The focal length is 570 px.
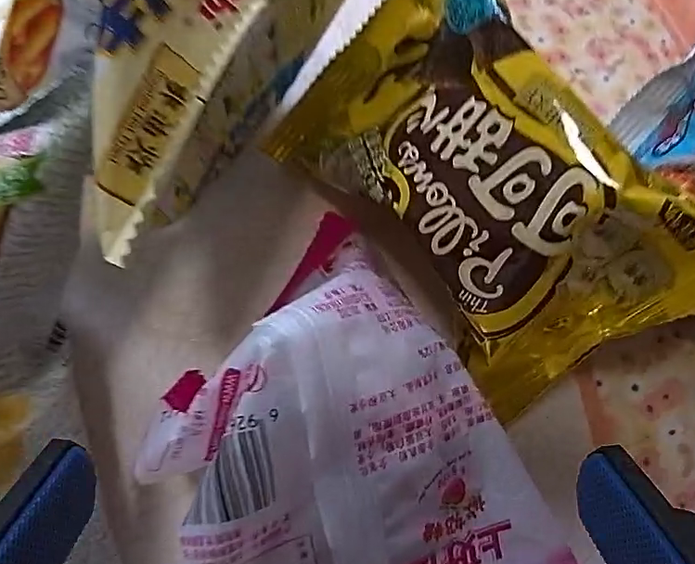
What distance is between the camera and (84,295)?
0.147 meters

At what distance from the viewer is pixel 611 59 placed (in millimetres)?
206

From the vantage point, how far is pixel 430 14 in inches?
4.94

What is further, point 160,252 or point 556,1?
point 556,1

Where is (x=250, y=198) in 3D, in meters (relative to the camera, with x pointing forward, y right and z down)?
(0.161, -0.028, -0.024)

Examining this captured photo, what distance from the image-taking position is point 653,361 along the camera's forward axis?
0.511 feet

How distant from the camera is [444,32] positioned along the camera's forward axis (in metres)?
0.124

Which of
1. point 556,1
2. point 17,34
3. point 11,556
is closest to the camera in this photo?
point 11,556

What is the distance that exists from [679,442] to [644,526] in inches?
3.30

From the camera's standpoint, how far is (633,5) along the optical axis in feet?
0.714

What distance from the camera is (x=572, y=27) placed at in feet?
0.691

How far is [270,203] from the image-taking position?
0.161 m

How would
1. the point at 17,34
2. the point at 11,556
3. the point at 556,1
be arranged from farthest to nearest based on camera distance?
the point at 556,1 > the point at 17,34 > the point at 11,556

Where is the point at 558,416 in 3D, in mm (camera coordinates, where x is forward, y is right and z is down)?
(148, 58, 37)

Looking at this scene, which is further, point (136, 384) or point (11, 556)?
point (136, 384)

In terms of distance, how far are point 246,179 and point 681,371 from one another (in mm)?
145

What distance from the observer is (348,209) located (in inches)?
6.39

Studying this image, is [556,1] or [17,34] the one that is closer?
[17,34]

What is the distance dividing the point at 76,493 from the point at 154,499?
0.038 m

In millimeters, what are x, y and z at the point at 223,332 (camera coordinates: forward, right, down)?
(145, -32, 13)

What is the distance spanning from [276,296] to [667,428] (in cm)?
12.1

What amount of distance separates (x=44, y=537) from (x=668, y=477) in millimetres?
159
